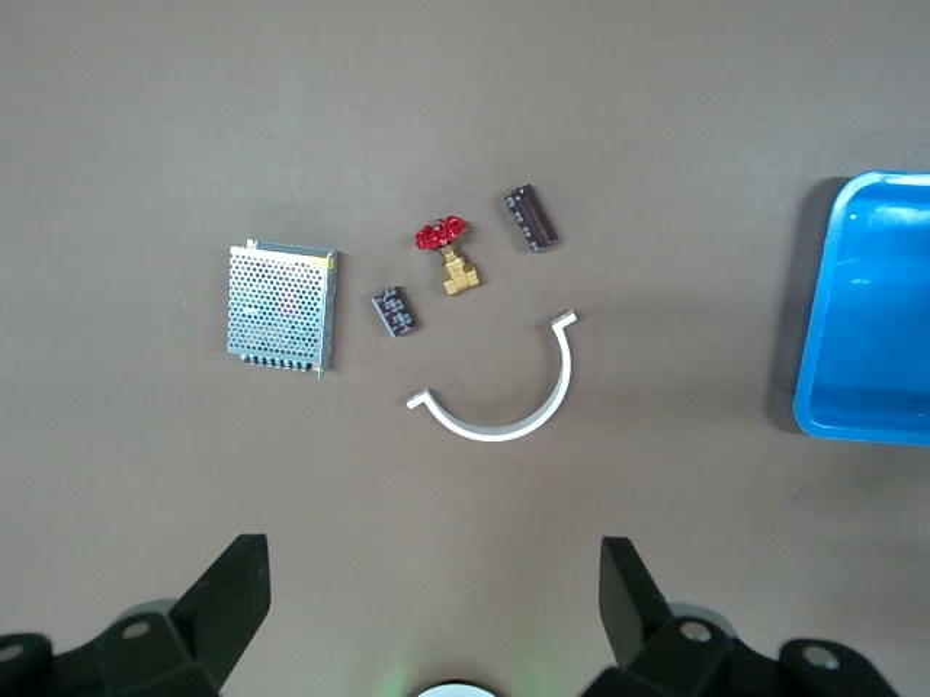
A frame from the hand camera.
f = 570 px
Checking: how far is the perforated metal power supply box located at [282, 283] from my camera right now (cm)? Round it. 56
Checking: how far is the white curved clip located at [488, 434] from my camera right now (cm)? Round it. 60
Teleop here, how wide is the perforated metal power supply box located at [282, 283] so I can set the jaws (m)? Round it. 0.10
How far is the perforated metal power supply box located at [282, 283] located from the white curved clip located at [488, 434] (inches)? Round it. 10
